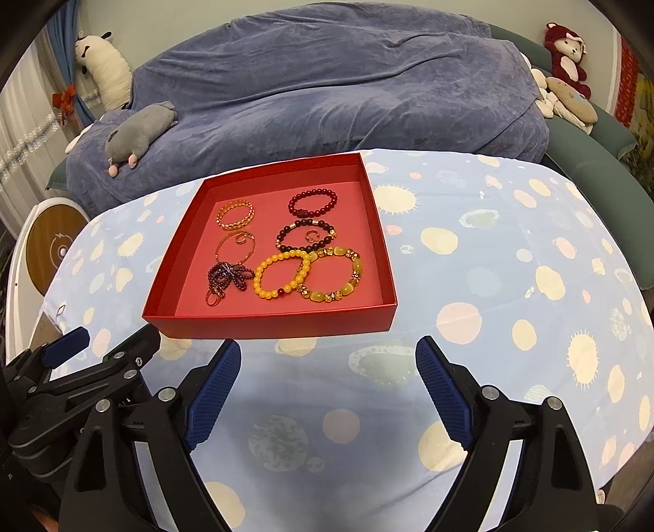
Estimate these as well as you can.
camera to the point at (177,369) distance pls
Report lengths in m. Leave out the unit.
0.219
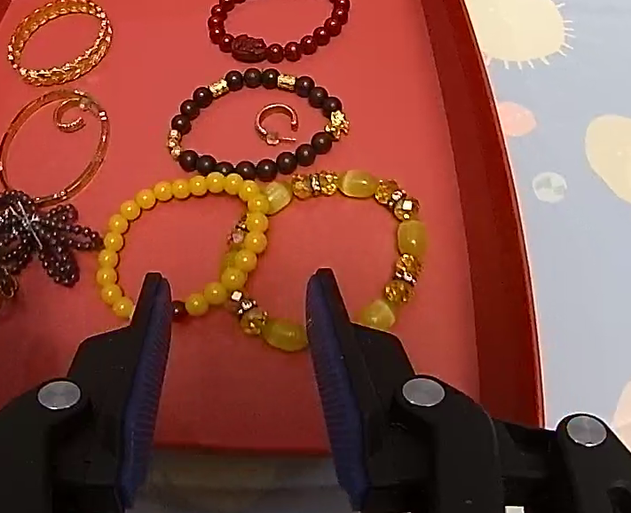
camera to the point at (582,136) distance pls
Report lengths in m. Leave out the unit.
0.210
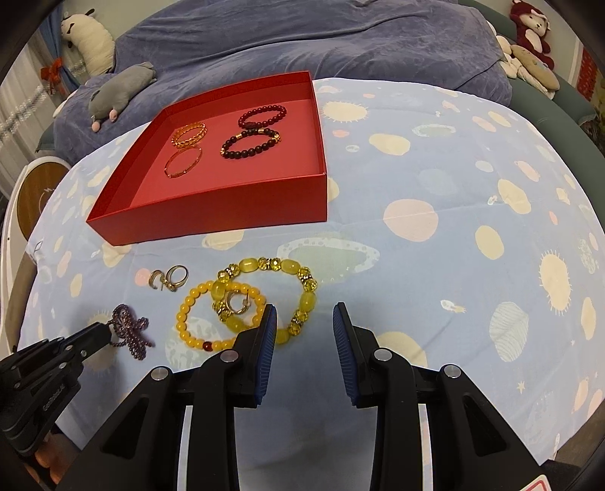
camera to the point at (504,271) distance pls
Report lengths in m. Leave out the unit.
0.143
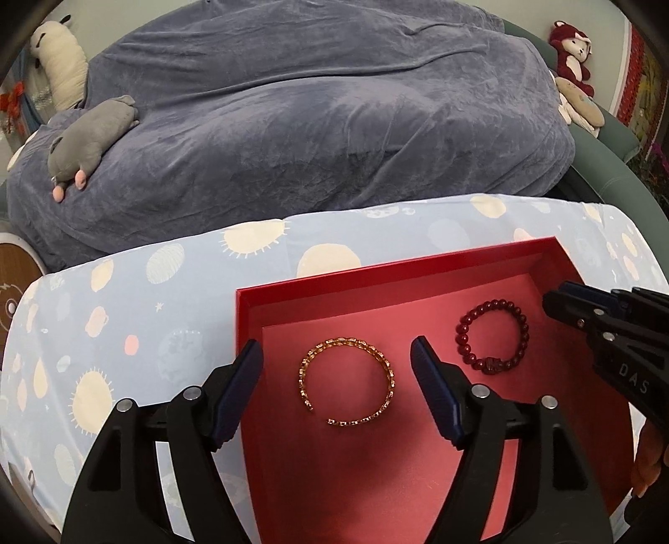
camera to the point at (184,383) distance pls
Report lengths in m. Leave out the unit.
0.147
